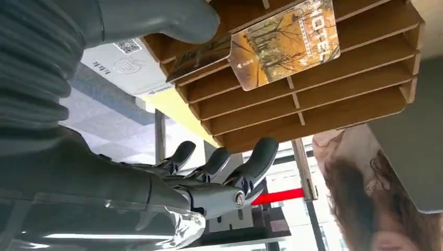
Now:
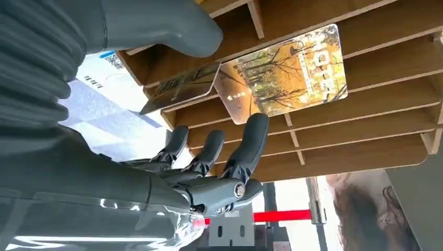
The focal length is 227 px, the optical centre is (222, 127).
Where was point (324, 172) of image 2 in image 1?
[322, 130]
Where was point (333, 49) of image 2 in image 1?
[327, 14]
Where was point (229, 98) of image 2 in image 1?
[239, 66]
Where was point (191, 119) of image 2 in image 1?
[204, 89]
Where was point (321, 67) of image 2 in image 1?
[317, 31]
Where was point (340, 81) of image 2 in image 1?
[334, 43]
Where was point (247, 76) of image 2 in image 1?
[255, 44]
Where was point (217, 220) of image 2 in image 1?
hidden
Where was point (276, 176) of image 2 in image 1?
[280, 139]
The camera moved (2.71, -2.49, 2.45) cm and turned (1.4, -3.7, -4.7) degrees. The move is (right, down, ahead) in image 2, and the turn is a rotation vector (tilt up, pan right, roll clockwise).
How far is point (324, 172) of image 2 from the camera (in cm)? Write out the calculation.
Match in image 1: (322, 130)
Lens distortion: small
Without the rotation = (322, 130) rotated by (-1.4, 3.7, 4.7) degrees = (339, 145)
Parallax in y = 145 - 172 = -27 px
Pixels from centre = 145 - 127 = 18 px
Depth = (focal length * move down - pixels from centre * move ahead) / parallax = (227 * (-2.49) - 18 * 2.45) / (-27) = (-565.23 - 44.1) / (-27) = -609.33 / (-27) = 22.6 cm
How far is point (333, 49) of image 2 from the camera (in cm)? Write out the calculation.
Match in image 1: (327, 14)
Lens distortion: small
Without the rotation = (327, 14) rotated by (-1.4, 3.7, 4.7) degrees = (353, 27)
Parallax in y = 27 - 49 = -22 px
Pixels from centre = 27 - 127 = -100 px
Depth = (focal length * move down - pixels from centre * move ahead) / parallax = (227 * (-2.49) - (-100) * 2.45) / (-22) = (-565.23 - (-245)) / (-22) = -320.23 / (-22) = 14.6 cm
